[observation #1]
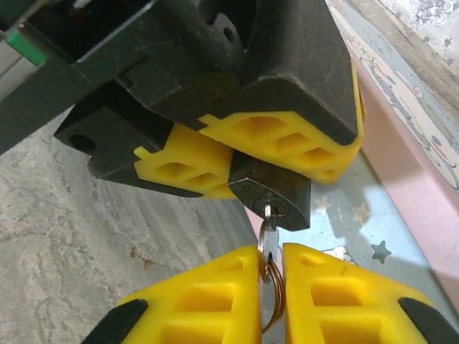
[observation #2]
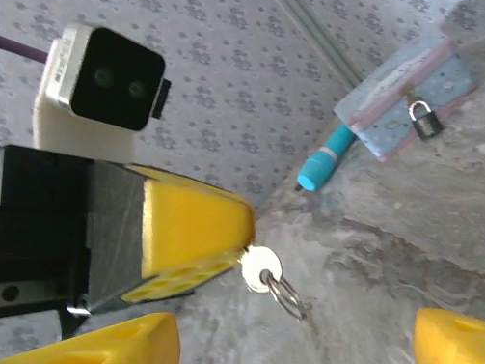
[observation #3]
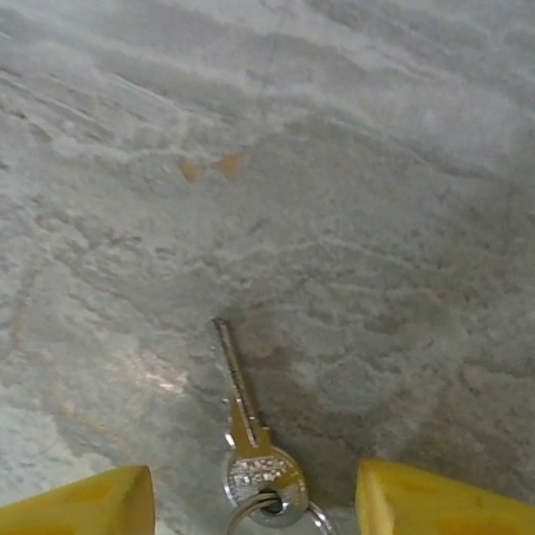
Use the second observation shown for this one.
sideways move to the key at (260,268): Left by 0.012 meters.
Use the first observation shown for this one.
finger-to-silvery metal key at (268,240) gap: 0.006 meters.
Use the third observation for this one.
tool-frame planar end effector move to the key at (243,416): Left by 0.002 meters and up by 0.008 meters.
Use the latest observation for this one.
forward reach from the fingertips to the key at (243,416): 0.010 meters.
